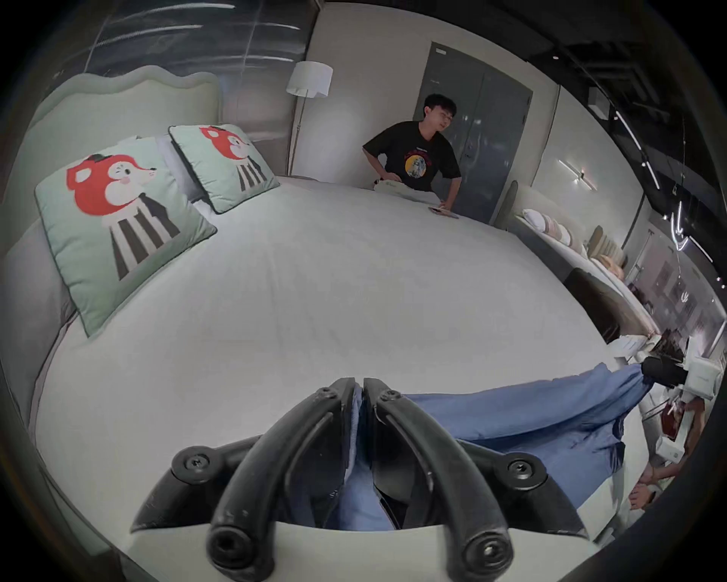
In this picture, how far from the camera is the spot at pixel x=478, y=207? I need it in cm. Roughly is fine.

256 cm

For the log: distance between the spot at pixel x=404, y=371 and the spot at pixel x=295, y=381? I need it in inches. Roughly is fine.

6 in

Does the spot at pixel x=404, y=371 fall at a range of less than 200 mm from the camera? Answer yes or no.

No

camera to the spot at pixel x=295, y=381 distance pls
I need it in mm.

247 mm

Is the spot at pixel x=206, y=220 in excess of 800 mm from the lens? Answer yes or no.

No

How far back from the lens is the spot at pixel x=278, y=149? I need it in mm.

1851 mm

